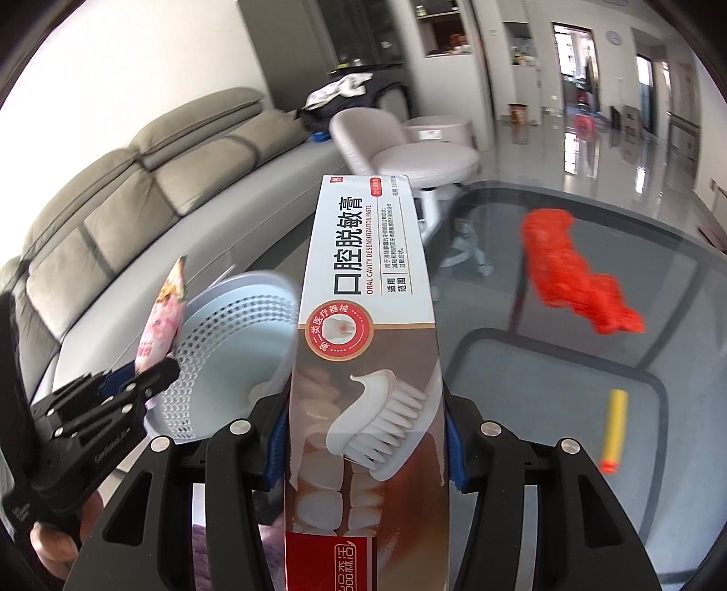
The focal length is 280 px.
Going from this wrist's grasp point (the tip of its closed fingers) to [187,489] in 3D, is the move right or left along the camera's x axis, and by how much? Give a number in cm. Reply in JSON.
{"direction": "left", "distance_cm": 5.3}

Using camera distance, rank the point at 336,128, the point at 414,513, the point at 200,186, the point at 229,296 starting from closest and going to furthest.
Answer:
1. the point at 414,513
2. the point at 229,296
3. the point at 336,128
4. the point at 200,186

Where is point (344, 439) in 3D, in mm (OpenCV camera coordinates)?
(-6, 40, 81)

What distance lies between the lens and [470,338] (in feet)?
0.818

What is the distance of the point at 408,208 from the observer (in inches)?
5.29

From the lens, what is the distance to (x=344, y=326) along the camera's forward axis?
101 millimetres

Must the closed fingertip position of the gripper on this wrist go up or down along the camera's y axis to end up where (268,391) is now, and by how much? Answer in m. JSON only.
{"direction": "down", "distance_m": 0.032}

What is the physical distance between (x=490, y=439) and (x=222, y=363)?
1.468 ft

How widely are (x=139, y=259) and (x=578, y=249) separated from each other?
45.61 inches

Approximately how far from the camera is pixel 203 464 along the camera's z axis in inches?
2.38

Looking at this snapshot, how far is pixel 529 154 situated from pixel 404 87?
162.4 cm

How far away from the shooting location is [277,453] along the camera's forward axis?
0.071 meters

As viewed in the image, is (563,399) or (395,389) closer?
(395,389)

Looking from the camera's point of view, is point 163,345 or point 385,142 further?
point 385,142

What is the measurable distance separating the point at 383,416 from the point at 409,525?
1.48 inches

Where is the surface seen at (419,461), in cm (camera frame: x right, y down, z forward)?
(1.7, 4.7, 7.7)

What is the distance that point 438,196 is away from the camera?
2.626 feet

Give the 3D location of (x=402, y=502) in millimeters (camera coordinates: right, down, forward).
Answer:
(11, 58, 70)

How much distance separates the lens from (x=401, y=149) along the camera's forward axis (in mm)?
767

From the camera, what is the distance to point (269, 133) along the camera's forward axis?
3.363ft

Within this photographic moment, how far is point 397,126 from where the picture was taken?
2.596 ft

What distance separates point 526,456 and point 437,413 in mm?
33

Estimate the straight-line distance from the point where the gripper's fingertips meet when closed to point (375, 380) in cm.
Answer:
4.1

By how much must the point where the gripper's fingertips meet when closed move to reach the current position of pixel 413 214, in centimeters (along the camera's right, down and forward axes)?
(2.3, -8.4, 0.3)

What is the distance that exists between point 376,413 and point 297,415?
0.084 ft

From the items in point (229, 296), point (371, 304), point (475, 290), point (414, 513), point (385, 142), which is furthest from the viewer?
point (385, 142)

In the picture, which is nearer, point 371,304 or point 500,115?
point 371,304
